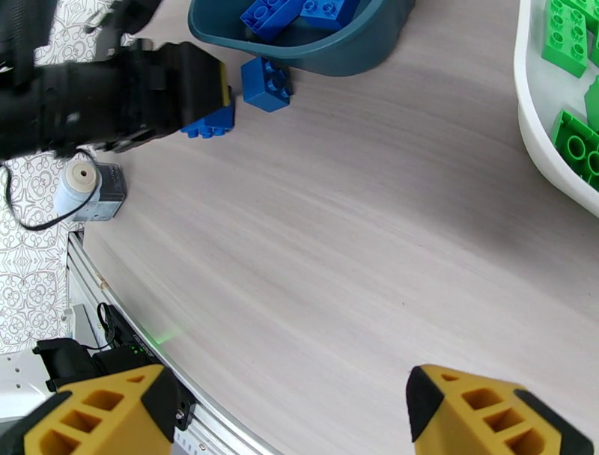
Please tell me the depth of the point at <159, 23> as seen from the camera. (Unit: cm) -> 32.3 centimetres
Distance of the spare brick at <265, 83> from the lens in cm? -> 19.8 centimetres
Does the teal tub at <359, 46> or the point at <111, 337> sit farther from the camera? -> the point at <111, 337>
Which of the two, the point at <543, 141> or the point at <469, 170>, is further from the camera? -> the point at <469, 170>
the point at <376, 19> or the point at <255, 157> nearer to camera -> the point at <376, 19>
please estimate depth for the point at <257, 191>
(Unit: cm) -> 24.1 centimetres
